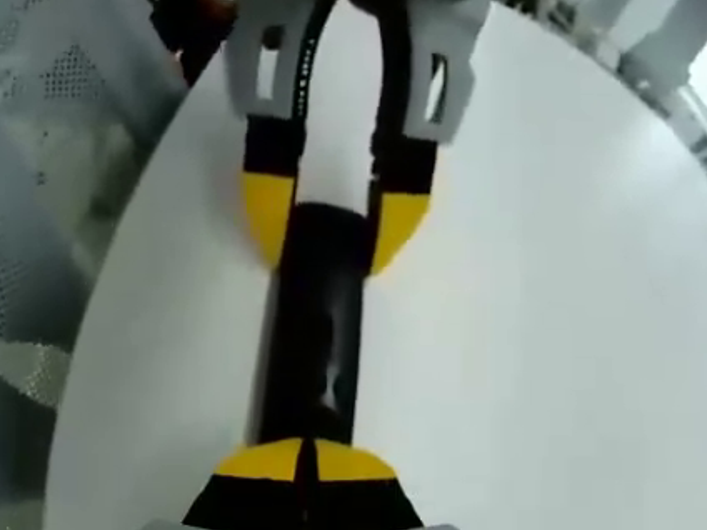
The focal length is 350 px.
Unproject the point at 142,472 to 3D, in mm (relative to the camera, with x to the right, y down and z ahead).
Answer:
(-84, 88, 109)

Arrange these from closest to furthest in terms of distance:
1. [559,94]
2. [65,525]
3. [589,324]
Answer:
[65,525]
[589,324]
[559,94]

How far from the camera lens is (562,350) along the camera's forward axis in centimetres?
19.0

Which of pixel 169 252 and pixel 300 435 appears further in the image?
pixel 169 252

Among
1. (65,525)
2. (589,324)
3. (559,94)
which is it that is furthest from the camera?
(559,94)

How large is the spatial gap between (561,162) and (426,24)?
0.764ft

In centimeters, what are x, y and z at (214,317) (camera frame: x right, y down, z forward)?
(-6.1, 2.3, 14.5)

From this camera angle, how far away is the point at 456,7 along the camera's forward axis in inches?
3.88

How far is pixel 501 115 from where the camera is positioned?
27.0 cm

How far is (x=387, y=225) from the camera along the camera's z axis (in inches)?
5.74

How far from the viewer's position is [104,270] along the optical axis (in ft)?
0.452

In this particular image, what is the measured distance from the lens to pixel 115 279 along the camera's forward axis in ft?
0.453

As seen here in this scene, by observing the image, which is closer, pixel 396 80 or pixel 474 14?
pixel 474 14

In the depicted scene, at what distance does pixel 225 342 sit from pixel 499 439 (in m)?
0.145

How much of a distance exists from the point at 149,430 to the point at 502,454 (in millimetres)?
170

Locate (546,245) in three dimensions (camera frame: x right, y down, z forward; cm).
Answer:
(13.4, -1.3, 21.9)

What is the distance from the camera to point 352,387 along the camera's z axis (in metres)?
0.138

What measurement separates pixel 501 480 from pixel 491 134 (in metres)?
0.239

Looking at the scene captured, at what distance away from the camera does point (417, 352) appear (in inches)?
6.46

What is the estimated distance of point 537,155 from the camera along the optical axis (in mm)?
262

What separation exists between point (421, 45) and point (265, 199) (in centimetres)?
8.4

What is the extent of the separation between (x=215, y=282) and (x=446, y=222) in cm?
13.1

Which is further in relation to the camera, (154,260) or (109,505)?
(154,260)
